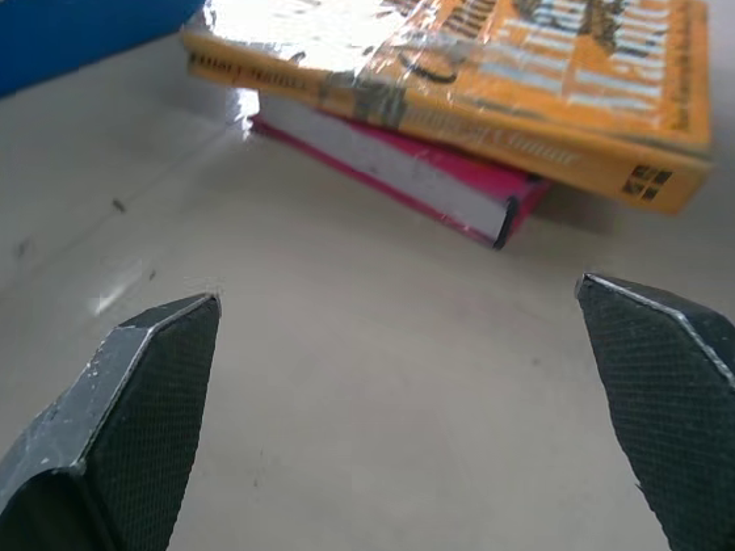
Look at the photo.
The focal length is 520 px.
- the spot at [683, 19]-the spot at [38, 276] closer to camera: the spot at [38, 276]
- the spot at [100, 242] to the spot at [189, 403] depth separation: 12.3 cm
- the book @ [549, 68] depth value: 24.0 cm
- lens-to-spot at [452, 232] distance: 22.9 cm
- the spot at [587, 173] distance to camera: 21.7 cm
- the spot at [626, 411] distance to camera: 8.5 cm
